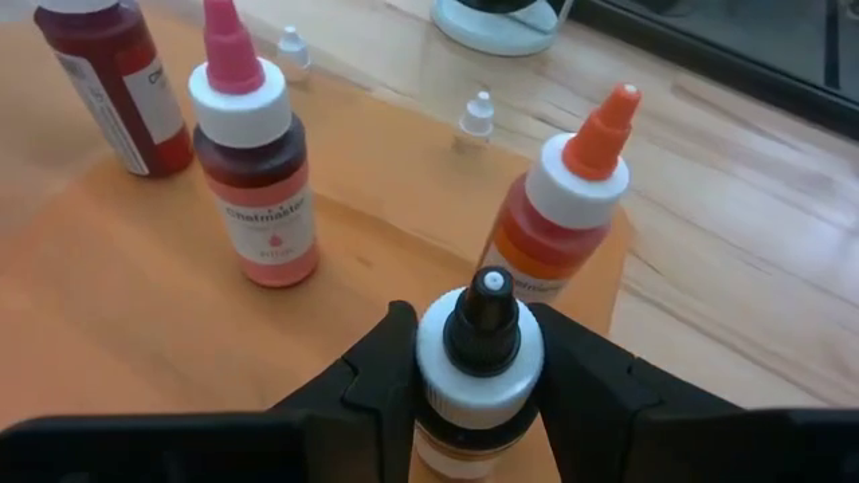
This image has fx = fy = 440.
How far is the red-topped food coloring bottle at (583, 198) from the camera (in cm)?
12.8
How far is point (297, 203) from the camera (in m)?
0.15
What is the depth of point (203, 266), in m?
0.20
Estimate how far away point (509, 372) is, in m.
0.09
